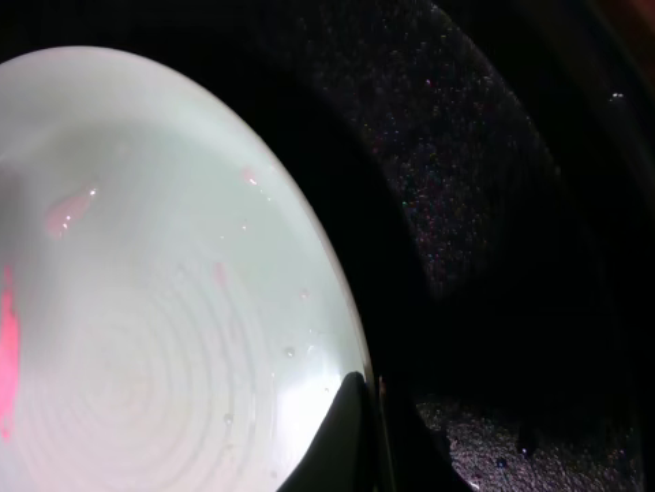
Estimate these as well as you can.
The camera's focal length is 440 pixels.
Would you say the surface at column 176, row 357 sits under 3 inches away from the camera? Return a boolean.
=> false
How far does the camera sit from the surface at column 325, row 360? Use a full sentence.
=> The scene depth at the surface at column 325, row 360 is 4.4 inches.
In this picture, how far from the camera is the surface at column 216, row 243? Use a full sentence.
=> From where the picture was taken, the surface at column 216, row 243 is about 4.8 inches away.
Find the distance between the surface at column 42, row 130 and the camera. Use a full sentence.
=> The range from the camera to the surface at column 42, row 130 is 5.8 inches.
